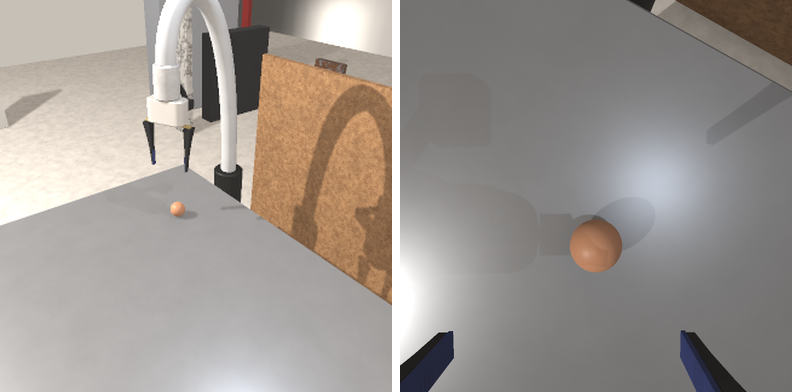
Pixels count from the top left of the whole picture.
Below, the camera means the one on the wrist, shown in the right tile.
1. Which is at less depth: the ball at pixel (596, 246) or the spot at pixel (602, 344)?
The ball at pixel (596, 246)
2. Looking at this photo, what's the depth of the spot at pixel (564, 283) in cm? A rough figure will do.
28 centimetres
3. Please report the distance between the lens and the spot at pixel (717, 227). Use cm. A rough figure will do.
28 centimetres
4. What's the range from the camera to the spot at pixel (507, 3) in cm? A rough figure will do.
26 centimetres
